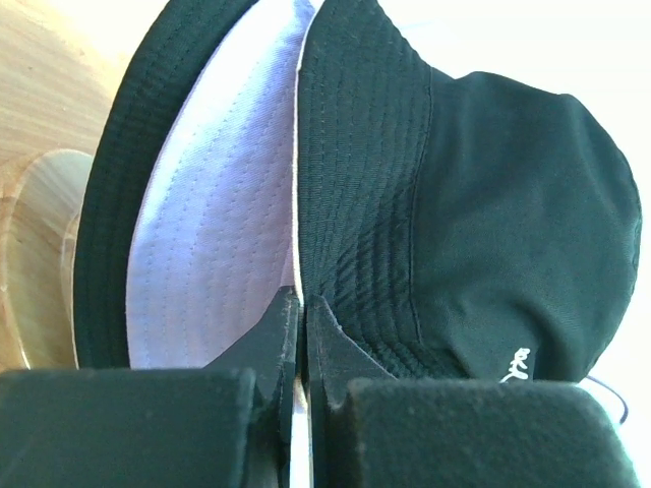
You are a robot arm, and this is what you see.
The 3D distance between pixel (341, 279) and pixel (149, 73) comes to 3.7 inches.
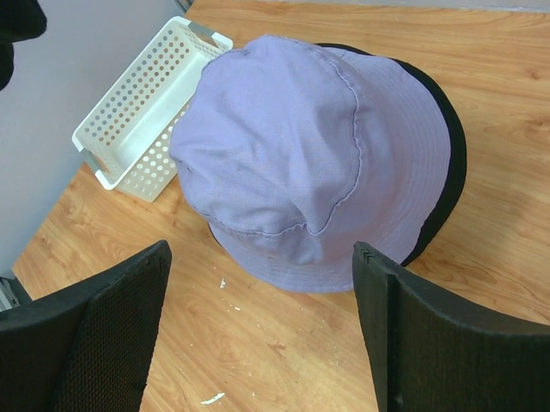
The 3D distance between pixel (220, 251) and pixel (520, 239) comes to 14.0 inches.
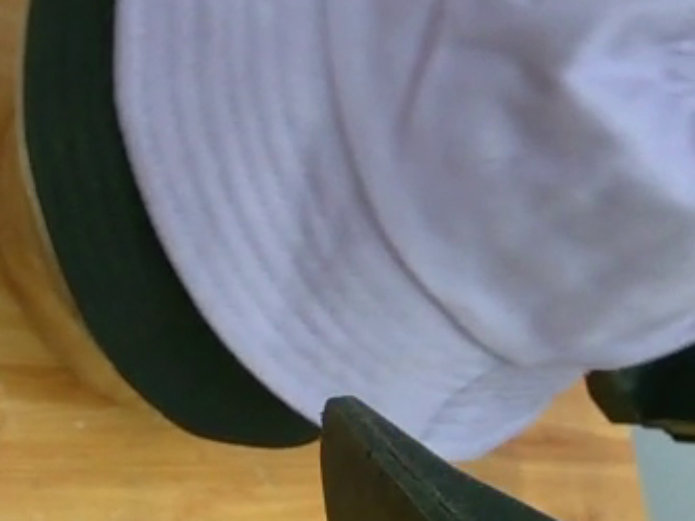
The 3D distance between pixel (189, 473) and pixel (647, 398) comes to 8.4 inches.
